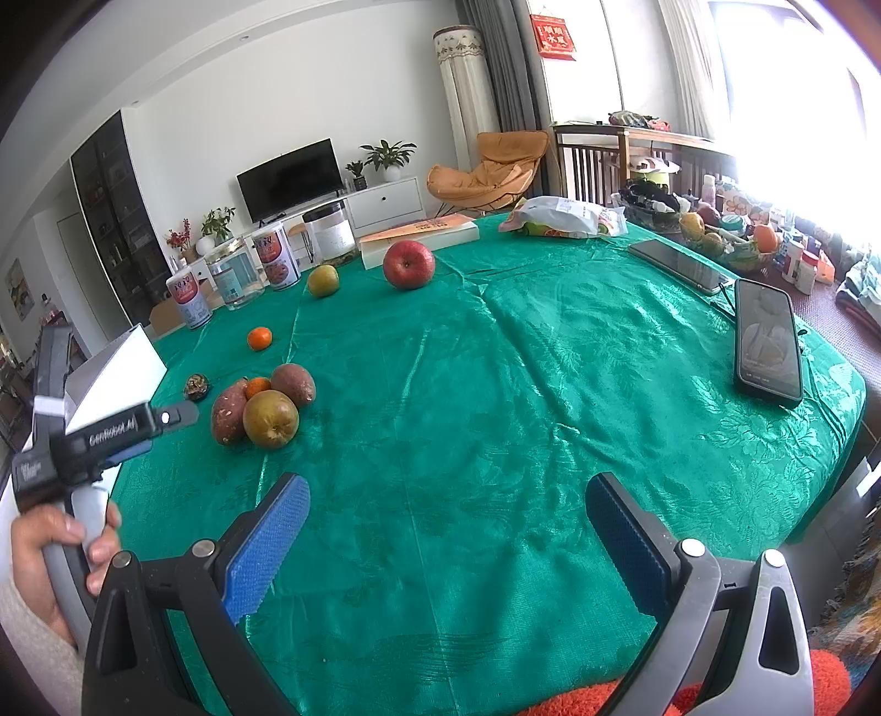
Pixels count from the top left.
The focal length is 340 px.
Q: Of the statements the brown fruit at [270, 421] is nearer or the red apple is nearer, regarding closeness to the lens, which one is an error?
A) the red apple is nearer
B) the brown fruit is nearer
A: A) the red apple is nearer
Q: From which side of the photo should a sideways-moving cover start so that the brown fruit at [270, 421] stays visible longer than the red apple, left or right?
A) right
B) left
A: A) right
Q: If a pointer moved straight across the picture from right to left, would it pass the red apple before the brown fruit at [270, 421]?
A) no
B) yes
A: B) yes
